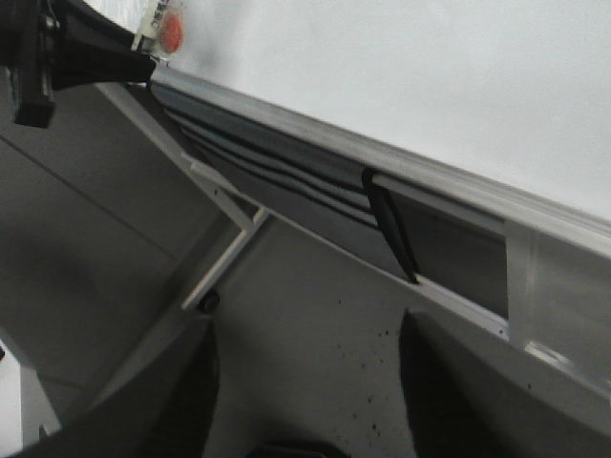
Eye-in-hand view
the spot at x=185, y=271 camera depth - 124.3 centimetres.
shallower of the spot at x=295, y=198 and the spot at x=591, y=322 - The spot at x=591, y=322.
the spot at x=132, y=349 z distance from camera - 123.5 centimetres.
